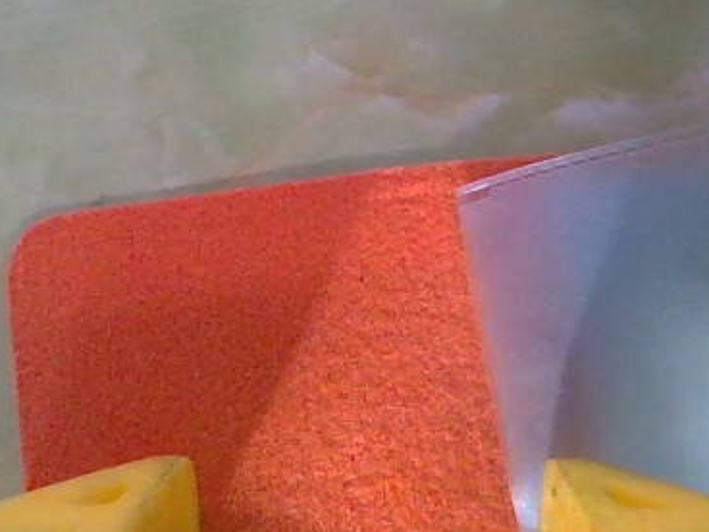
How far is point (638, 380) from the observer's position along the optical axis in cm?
11.1

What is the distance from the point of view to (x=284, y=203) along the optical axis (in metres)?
0.106

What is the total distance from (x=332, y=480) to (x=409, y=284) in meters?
0.028

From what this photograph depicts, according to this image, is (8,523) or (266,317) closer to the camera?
(8,523)

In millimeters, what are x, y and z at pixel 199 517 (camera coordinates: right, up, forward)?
(-19, -31, 97)

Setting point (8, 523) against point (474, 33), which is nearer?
point (8, 523)

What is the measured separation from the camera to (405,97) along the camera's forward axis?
113 millimetres

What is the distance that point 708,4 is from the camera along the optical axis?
12.7 cm

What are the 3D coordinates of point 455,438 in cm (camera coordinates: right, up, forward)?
(1.4, -2.3, 10.5)

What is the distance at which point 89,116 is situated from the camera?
103 mm

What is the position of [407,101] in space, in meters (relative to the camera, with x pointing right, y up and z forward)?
(0.008, 0.025, 0.113)

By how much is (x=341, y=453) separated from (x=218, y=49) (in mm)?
59

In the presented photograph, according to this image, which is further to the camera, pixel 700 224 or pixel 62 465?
pixel 700 224

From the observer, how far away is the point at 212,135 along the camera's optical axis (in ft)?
0.348

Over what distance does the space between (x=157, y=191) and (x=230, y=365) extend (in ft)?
0.084

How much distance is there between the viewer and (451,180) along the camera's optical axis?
11.1cm

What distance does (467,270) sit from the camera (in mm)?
109

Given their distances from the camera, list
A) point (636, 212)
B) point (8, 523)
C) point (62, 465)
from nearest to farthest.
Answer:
1. point (8, 523)
2. point (62, 465)
3. point (636, 212)

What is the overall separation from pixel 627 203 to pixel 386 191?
3.9 cm

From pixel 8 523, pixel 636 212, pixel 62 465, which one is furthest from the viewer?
pixel 636 212

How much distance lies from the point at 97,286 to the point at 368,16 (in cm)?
5.6

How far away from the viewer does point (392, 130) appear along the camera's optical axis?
112 mm
